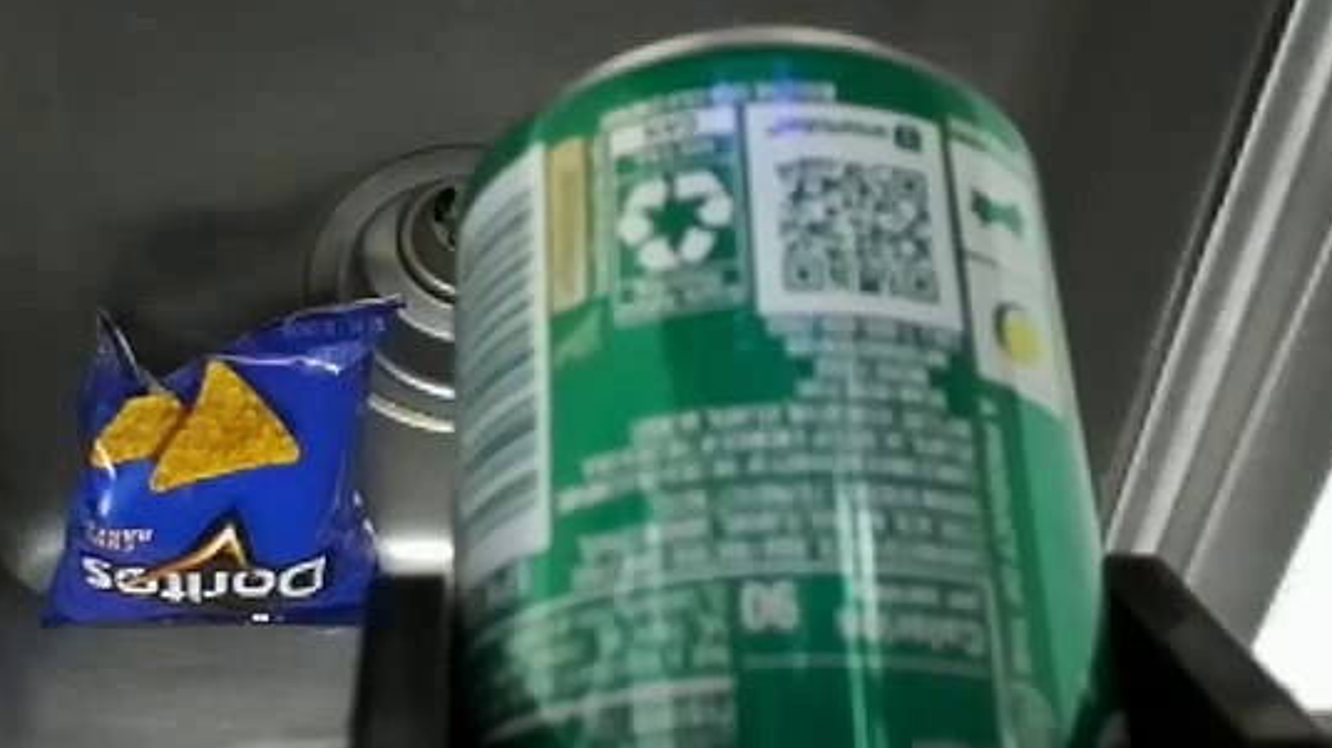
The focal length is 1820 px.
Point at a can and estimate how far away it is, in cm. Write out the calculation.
Pixel: (789, 413)
Opposite edges: (456, 547), (1099, 547)
Apparent size = 1099 - 456 = 643 px
Physical size ≈ 5.3 cm
Distance from the camera = focal length · physical size / apparent size = 1820 · 5.3 / 643 = 15.0 cm
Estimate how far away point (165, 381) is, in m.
0.563
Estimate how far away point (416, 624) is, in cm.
15.0
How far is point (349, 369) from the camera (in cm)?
56.7
